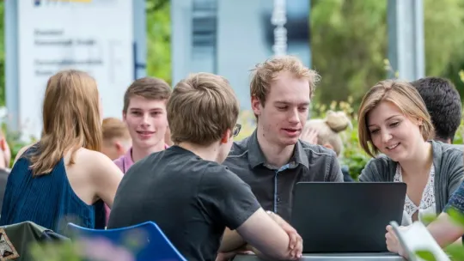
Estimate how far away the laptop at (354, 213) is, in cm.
647.3
